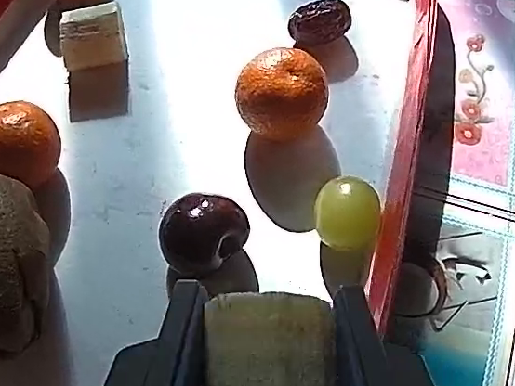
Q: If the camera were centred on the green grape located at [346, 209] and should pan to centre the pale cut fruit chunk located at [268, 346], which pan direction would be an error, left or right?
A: right
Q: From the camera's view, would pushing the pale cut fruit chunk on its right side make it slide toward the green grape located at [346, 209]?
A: no
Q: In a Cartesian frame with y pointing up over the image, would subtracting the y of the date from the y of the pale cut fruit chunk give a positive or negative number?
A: negative
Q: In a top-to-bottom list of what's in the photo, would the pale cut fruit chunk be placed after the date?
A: yes
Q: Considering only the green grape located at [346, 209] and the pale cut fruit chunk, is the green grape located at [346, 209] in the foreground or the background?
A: the background
